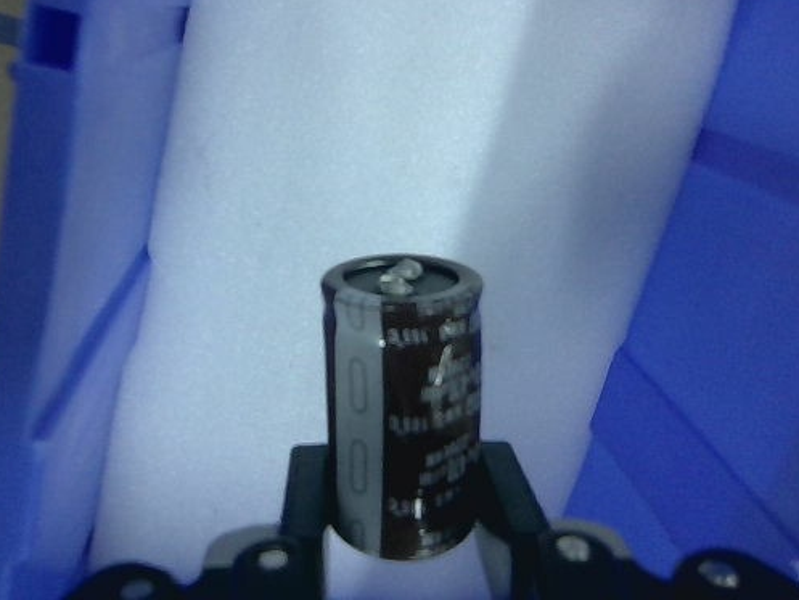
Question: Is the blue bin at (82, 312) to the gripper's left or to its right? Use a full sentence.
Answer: Relative to the gripper, the blue bin at (82, 312) is on the left.

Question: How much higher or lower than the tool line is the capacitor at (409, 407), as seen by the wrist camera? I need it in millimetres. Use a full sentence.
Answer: In end-effector coordinates, the vertical delta from the gripper's pointing axis to the capacitor at (409, 407) is 28 mm up.

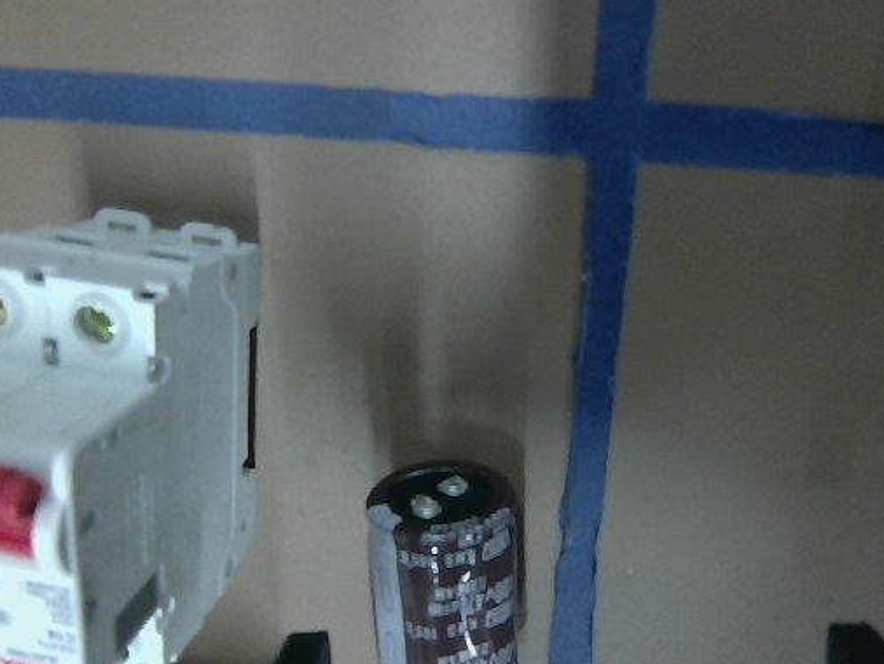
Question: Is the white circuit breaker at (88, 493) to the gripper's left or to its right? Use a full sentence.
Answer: Relative to the gripper, the white circuit breaker at (88, 493) is on the left.

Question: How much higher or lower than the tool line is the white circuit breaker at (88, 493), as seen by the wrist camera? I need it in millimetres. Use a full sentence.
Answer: In end-effector coordinates, the vertical delta from the gripper's pointing axis to the white circuit breaker at (88, 493) is 42 mm up.

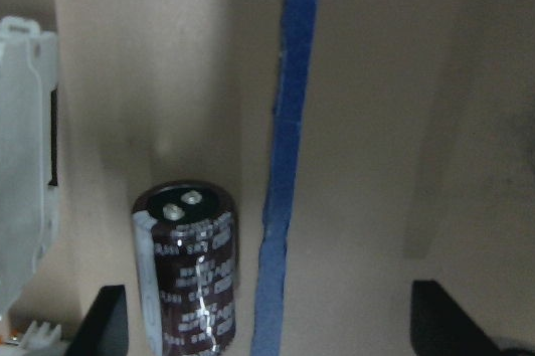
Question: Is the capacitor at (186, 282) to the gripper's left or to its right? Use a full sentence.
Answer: Relative to the gripper, the capacitor at (186, 282) is on the left.

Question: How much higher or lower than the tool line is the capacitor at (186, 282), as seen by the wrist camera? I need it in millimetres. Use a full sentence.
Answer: In end-effector coordinates, the vertical delta from the gripper's pointing axis to the capacitor at (186, 282) is 16 mm up.

